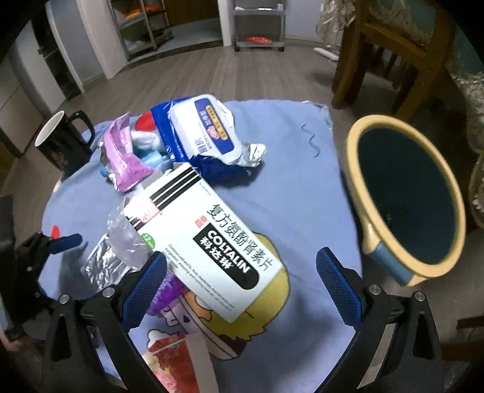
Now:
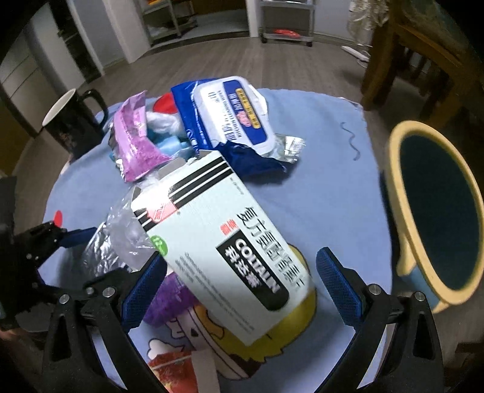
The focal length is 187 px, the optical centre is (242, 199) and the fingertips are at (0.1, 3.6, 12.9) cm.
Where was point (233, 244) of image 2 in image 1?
[206, 235]
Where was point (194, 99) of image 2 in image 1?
[171, 118]
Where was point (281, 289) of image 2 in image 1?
[251, 269]
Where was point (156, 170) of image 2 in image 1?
[142, 181]
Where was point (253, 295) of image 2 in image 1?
[227, 276]
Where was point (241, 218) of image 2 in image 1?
[210, 213]
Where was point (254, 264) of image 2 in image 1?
[225, 249]
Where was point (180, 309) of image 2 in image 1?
[172, 297]
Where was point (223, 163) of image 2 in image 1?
[193, 172]
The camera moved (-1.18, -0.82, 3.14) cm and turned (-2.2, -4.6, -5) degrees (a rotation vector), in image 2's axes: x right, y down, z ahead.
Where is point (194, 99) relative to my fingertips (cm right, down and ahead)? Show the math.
In image 1: (171, 118)
Lens distortion: too large to triangulate
Depth by eye ≈ 16.5 cm
Right of the camera ≈ -4.8 cm
Down from the camera ≈ -10.1 cm
From the fingertips = (right, down, depth) - fingertips = (-4.8, -10.1, 16.5) - (0.1, 3.6, 12.9) = (-4.9, -13.7, 3.6) cm
Would the fingertips close on that exact spot? no
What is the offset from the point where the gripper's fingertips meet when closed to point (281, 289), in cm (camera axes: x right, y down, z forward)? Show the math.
In image 1: (251, 269)
Lens distortion: too large to triangulate
Depth by eye ≈ 11.6 cm
Right of the camera ≈ 2.7 cm
Down from the camera ≈ 6.2 cm
From the fingertips = (right, down, depth) - fingertips = (2.7, 6.2, 11.6) - (0.1, 3.6, 12.9) = (2.6, 2.6, -1.3) cm
Would the fingertips close on that exact spot? no
